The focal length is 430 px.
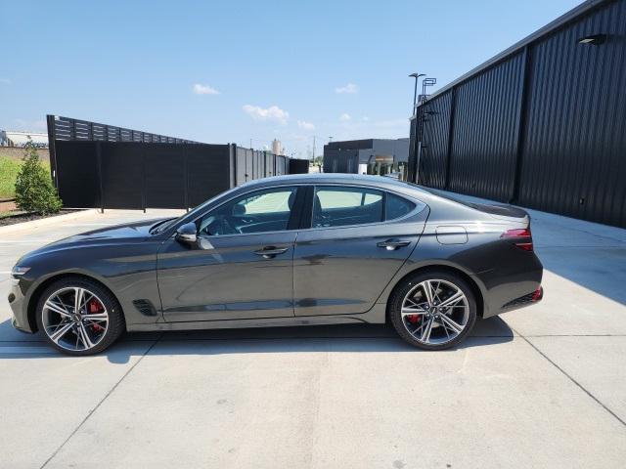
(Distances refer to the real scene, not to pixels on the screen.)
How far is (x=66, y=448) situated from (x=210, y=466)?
942 mm

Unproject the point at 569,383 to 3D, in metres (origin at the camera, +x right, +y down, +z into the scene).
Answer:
(1.95, 1.13, 3.31)

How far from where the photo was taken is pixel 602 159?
1039 centimetres

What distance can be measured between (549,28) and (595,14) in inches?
79.1

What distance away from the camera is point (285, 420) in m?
2.87

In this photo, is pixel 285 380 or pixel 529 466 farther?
pixel 285 380

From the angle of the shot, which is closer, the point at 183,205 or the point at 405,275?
the point at 405,275

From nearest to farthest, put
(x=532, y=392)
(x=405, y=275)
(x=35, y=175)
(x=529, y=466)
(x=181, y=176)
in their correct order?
(x=529, y=466) < (x=532, y=392) < (x=405, y=275) < (x=35, y=175) < (x=181, y=176)

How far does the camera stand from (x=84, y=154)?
15.4 metres

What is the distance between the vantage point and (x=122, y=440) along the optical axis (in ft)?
8.86

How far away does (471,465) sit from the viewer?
2.43m

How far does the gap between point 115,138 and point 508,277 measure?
2079 cm

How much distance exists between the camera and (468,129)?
20.8 meters

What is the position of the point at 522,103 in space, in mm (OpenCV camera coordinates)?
(7026, -4405, 14562)

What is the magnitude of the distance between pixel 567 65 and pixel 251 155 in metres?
13.6

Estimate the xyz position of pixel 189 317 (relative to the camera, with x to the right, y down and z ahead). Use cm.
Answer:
(-108, 72, 378)

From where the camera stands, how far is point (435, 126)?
89.5 ft

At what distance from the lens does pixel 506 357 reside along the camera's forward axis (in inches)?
147

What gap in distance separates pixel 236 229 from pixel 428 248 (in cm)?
171

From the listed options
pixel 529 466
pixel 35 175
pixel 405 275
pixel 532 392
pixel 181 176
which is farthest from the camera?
pixel 181 176

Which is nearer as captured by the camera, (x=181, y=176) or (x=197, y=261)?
(x=197, y=261)

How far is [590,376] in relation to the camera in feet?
11.1

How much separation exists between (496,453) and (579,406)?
2.96 feet
